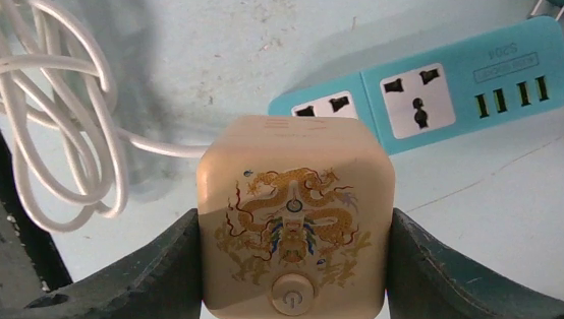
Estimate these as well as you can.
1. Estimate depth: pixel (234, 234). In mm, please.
~125mm
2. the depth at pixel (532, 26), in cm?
~21.7cm
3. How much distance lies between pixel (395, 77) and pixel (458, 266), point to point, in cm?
~15.7cm
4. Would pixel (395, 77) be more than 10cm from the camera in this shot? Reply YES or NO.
YES
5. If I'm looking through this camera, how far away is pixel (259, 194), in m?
~0.121m
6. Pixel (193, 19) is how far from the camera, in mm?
~269mm
